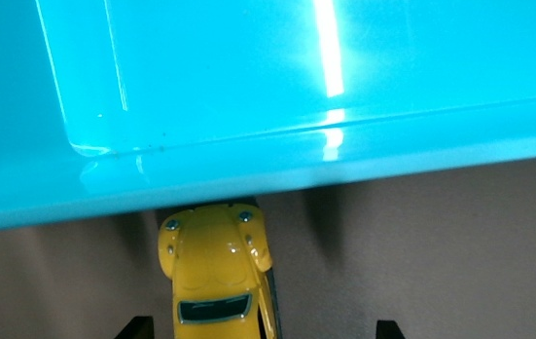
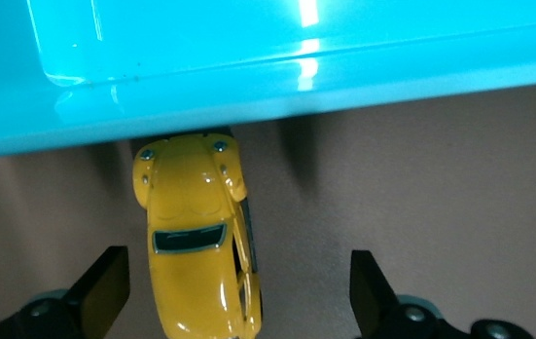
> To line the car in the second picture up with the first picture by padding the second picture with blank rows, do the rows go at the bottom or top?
top
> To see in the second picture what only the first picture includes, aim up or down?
up
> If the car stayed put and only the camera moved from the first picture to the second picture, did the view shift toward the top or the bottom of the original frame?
the bottom
